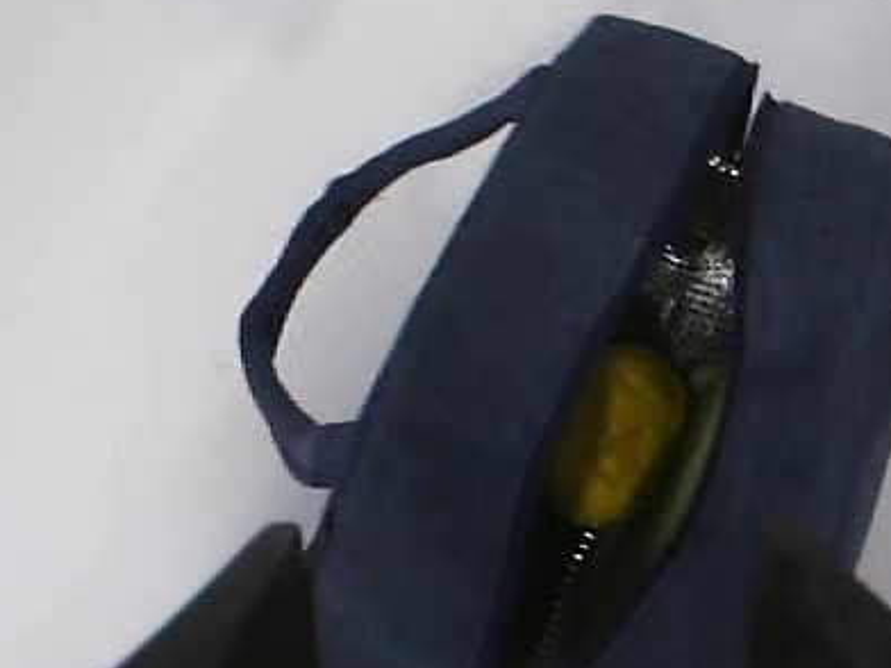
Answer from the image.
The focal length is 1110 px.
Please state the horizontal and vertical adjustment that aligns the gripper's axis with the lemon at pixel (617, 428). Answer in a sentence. To center the lemon at pixel (617, 428) on the tool axis, the gripper moves 37 millimeters to the right and 103 millimeters down.
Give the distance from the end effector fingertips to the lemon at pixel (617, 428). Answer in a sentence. The separation between the fingertips and the lemon at pixel (617, 428) measures 258 millimeters.
